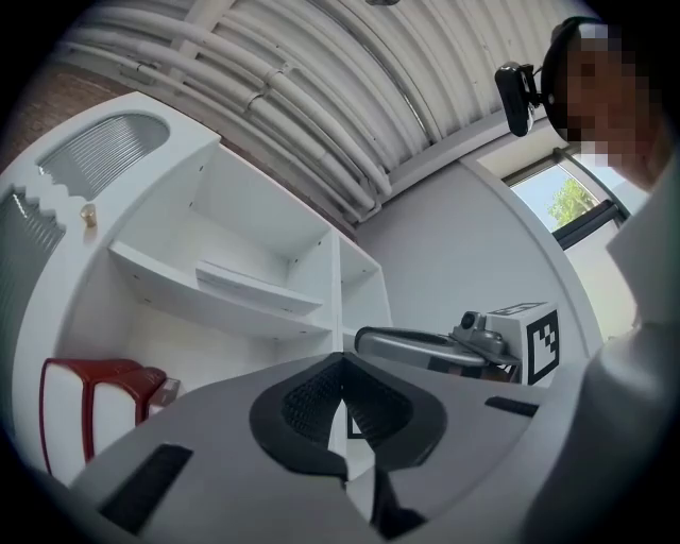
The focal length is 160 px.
depth of the surface at x=277, y=248 (centimeters):
55.5
the surface at x=220, y=199 depth beyond the surface at x=310, y=388 (centimeters):
29.8
dist the surface at x=417, y=381 to the surface at x=220, y=199 (centimeters):
55.3
camera depth of the surface at x=417, y=381 (centimeters):
6.4
the surface at x=221, y=319 to the surface at x=277, y=248 straight line (centimeters):
34.3
nearer to lens (the surface at x=390, y=342 / the surface at x=221, y=319):
surface at x=390, y=342
